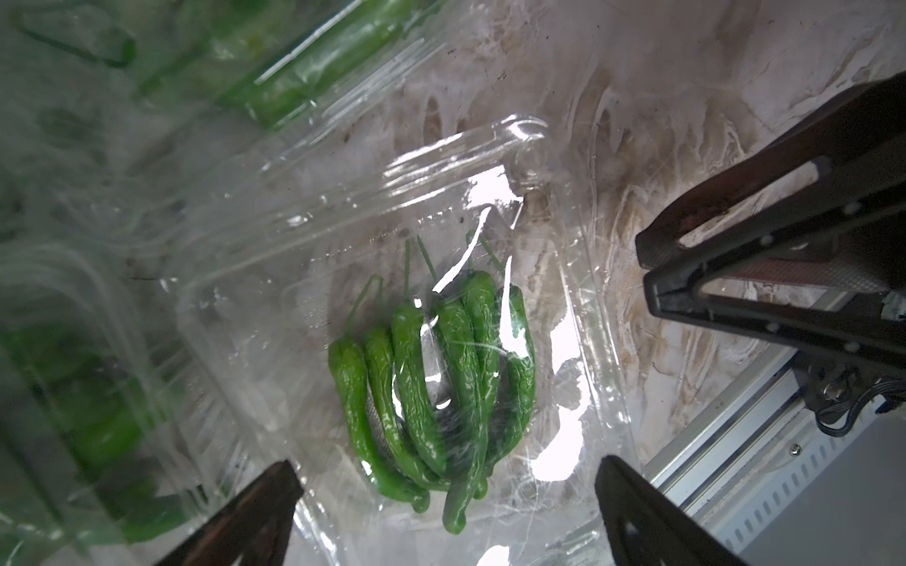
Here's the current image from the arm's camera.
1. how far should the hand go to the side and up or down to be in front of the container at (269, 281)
left 0.082 m; up 0.026 m
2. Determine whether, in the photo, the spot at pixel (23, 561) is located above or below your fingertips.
below
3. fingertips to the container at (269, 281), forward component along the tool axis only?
~0.070 m
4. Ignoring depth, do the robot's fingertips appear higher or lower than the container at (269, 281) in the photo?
lower
